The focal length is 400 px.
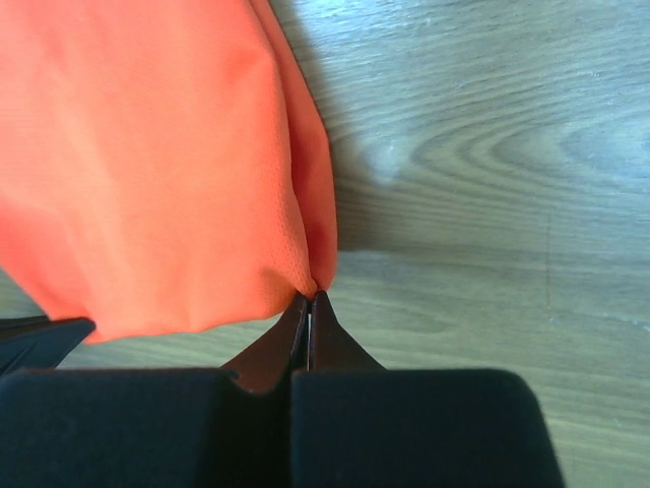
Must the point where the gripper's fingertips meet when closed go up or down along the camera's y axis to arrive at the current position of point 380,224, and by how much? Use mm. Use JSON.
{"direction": "up", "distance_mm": 29}

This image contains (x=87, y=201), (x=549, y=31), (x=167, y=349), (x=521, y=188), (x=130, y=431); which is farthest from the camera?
(x=167, y=349)

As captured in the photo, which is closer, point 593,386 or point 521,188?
point 521,188

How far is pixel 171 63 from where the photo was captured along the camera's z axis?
0.158 m

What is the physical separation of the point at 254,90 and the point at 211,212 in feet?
0.205

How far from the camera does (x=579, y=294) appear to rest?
144 millimetres

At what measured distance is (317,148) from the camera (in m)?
0.151

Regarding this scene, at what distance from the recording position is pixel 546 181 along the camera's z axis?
0.426 feet

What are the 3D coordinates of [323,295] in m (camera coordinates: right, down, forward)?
(-0.002, 0.017, 0.139)

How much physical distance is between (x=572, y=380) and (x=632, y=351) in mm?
26

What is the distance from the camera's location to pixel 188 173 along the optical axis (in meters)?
0.182

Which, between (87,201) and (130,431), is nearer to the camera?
(130,431)

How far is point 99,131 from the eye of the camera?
0.192m

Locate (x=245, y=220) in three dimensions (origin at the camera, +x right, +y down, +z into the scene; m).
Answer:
(-0.035, -0.011, 0.171)

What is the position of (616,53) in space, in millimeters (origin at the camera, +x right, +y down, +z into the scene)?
(79, -53, 108)

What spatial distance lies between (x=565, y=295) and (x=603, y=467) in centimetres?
9.3

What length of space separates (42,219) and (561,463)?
312 millimetres

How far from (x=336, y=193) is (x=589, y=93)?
0.090m

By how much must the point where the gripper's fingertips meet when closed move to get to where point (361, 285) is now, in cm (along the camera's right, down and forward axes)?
(2.1, -0.2, 3.1)

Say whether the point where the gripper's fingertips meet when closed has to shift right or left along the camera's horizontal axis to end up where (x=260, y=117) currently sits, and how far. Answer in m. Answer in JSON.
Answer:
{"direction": "left", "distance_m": 0.019}

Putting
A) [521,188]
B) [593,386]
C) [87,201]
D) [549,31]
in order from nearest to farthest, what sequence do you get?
[549,31], [521,188], [593,386], [87,201]

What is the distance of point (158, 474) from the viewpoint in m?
0.029

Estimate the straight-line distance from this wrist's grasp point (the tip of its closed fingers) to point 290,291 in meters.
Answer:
0.014

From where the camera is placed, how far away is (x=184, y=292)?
0.219 meters

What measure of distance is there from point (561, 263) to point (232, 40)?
0.468 ft

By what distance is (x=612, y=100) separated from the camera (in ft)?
0.371

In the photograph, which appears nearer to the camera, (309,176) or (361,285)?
(309,176)
